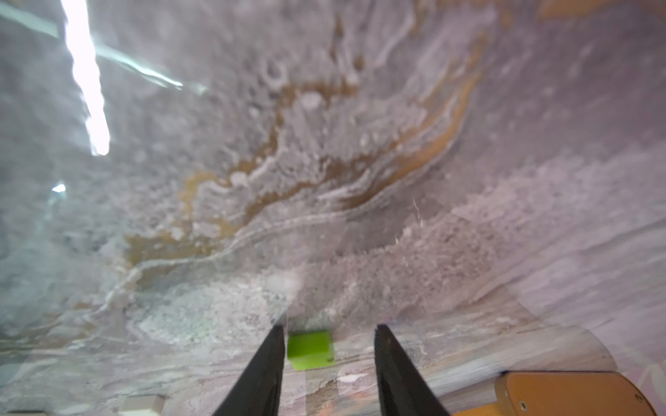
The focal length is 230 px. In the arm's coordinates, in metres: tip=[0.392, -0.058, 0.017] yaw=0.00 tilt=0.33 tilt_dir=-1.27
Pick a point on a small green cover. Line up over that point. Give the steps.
Small green cover: pixel (308, 347)
Spot straight below the gripper: (330, 336)
Gap right in the image ≈ -0.009 m
Gap up in the image ≈ -0.004 m
Image right, in the arm's axes = (cos(yaw), sin(yaw)) = (cos(0.00), sin(0.00)) = (1.000, 0.000)
Image up, in the arm's axes = (-sin(yaw), cos(yaw)) = (0.000, 1.000)
Move = gap right × image right + gap up × image up = -0.009 × (1.000, 0.000) + (-0.004) × (0.000, 1.000) = (-0.009, -0.004) m
Target = tip + move = (0.392, -0.058) + (-0.009, -0.004) = (0.383, -0.062) m
Distance to move = √((-0.009)² + (-0.004)²) = 0.010 m
Already lined up (within 0.02 m)? 0.010 < 0.02, so yes
